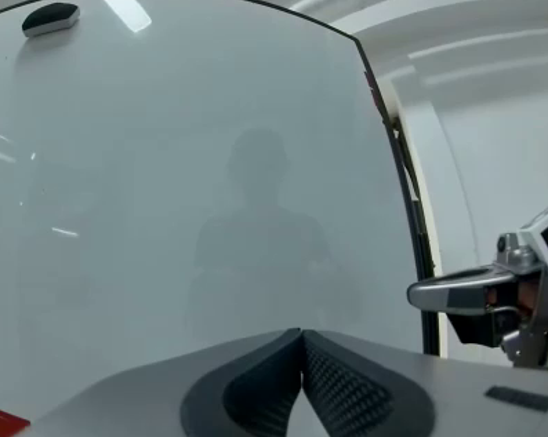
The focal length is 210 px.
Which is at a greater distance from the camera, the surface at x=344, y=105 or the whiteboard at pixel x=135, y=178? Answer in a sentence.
In terms of distance to the camera, between the surface at x=344, y=105 and the whiteboard at pixel x=135, y=178 the larger belongs to the surface at x=344, y=105.
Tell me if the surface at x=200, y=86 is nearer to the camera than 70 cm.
yep
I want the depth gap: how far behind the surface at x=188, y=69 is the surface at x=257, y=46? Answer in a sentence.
The front-to-back separation from the surface at x=188, y=69 back to the surface at x=257, y=46 is 5.7 cm.
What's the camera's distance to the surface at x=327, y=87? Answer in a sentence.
The surface at x=327, y=87 appears at a camera distance of 35.6 cm.
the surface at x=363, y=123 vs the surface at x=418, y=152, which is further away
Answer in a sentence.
Depth comparison of the surface at x=363, y=123 and the surface at x=418, y=152: the farther is the surface at x=418, y=152.
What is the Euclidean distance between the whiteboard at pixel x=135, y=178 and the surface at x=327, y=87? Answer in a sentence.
The 3D distance between the whiteboard at pixel x=135, y=178 and the surface at x=327, y=87 comes to 35.8 cm.
